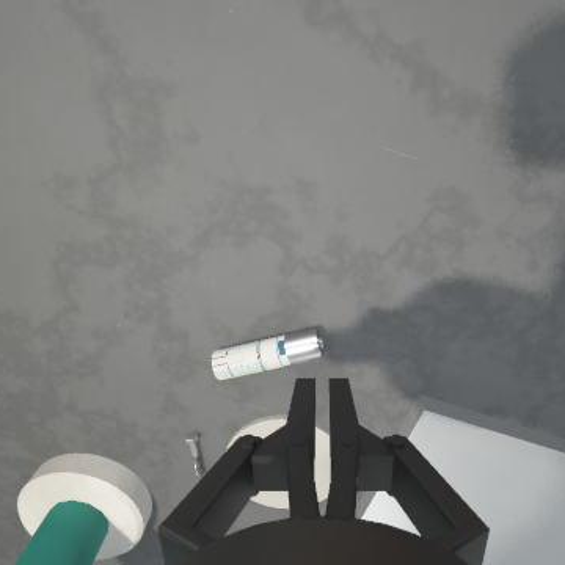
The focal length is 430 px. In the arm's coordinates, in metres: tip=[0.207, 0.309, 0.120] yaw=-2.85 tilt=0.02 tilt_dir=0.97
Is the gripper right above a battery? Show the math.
Battery: at (267, 353)
Going straight down, the gripper lands at: (324, 292)
Offset right in the image ≈ -0.032 m
Offset up in the image ≈ -0.031 m
Image right, in the arm's axes = (cos(yaw), sin(yaw)) = (cos(-2.85), sin(-2.85)) = (-0.958, -0.287)
Image up, in the arm's axes = (-sin(yaw), cos(yaw)) = (0.287, -0.958)
Move = offset right × image right + offset up × image up = -0.032 × (-0.958, -0.287) + (-0.031) × (0.287, -0.958) = (0.022, 0.039) m
New position = tip + move = (0.207, 0.309) + (0.022, 0.039) = (0.229, 0.348) m
Distance to move = √(0.022² + 0.039²) = 0.045 m
Lined up (within 0.02 m)? 0.045 ≥ 0.02, so no
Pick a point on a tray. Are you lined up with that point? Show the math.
Tray: at (556, 495)
Going straight down, the gripper lands at: (324, 292)
Offset right in the image ≈ 0.168 m
Offset up in the image ≈ -0.158 m
Image right, in the arm's axes = (cos(yaw), sin(yaw)) = (cos(-2.85), sin(-2.85)) = (-0.958, -0.287)
Image up, in the arm's axes = (-sin(yaw), cos(yaw)) = (0.287, -0.958)
Move = offset right × image right + offset up × image up = 0.168 × (-0.958, -0.287) + (-0.158) × (0.287, -0.958) = (-0.206, 0.103) m
New position = tip + move = (0.207, 0.309) + (-0.206, 0.103) = (0.001, 0.412) m
Distance to move = √((-0.206)² + 0.103²) = 0.230 m
Lined up (within 0.02 m)? 0.230 ≥ 0.02, so no
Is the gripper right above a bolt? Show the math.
Bolt: at (195, 452)
Going straight down, the gripper lands at: (324, 292)
Offset right in the image ≈ -0.088 m
Offset up in the image ≈ -0.120 m
Image right, in the arm's axes = (cos(yaw), sin(yaw)) = (cos(-2.85), sin(-2.85)) = (-0.958, -0.287)
Image up, in the arm's axes = (-sin(yaw), cos(yaw)) = (0.287, -0.958)
Move = offset right × image right + offset up × image up = -0.088 × (-0.958, -0.287) + (-0.120) × (0.287, -0.958) = (0.050, 0.140) m
New position = tip + move = (0.207, 0.309) + (0.050, 0.140) = (0.257, 0.449) m
Distance to move = √(0.050² + 0.140²) = 0.149 m
Lined up (within 0.02 m)? 0.149 ≥ 0.02, so no
